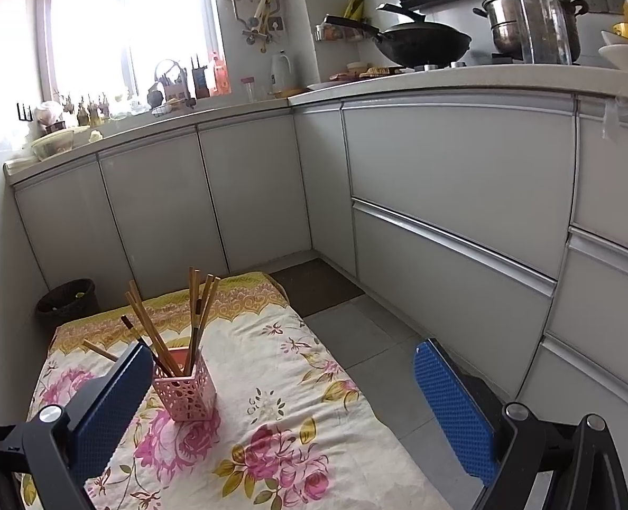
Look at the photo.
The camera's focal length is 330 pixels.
Taking depth into account, the surface at (234, 265) and the surface at (111, 34) are 155 centimetres apart.
A string stretched from the surface at (400, 463) to the surface at (110, 24) would measure 224 centimetres.
In this image, the depth of the surface at (111, 34) is roughly 128 centimetres.
The surface at (110, 24) has a depth from the camera of 125 centimetres.
Between the surface at (292, 98) and the surface at (400, 463), the nearer to the camera turns out to be the surface at (400, 463).
As the crow flies, the surface at (221, 163) to the surface at (292, 98) is 39 centimetres.
Depth comparison of the surface at (264, 393) and the surface at (234, 265): the farther is the surface at (234, 265).
